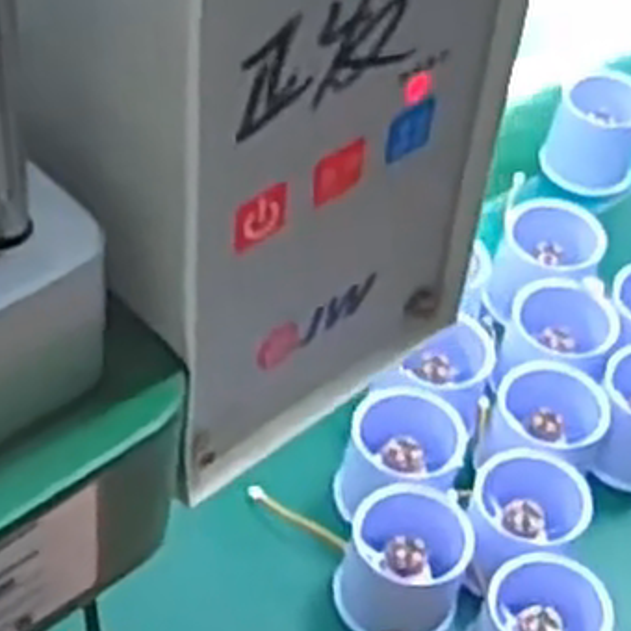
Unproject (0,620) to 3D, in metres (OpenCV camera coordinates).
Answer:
(-0.057, 0.055, 0.246)

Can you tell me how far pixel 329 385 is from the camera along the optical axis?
31.1 cm

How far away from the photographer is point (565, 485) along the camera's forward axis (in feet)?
2.078

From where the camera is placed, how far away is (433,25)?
25.7 cm

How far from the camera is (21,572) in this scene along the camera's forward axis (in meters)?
0.242

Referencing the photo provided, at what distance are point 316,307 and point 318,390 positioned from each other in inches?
0.99

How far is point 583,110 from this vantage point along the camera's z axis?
82.8 cm

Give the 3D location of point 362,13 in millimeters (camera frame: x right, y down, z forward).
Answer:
(8, -50, 241)

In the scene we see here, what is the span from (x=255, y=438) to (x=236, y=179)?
0.247 ft

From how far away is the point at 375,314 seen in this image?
312 mm

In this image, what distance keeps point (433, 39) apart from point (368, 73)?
1.5cm

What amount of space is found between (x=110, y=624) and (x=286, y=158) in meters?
0.394

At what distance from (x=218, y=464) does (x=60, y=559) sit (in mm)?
50

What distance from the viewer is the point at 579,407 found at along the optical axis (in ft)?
2.176

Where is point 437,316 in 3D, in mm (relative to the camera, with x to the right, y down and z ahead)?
(28, 0, 327)

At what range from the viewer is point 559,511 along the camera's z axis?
2.088 ft

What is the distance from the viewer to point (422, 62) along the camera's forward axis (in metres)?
0.262

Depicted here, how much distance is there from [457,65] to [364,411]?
0.387 meters
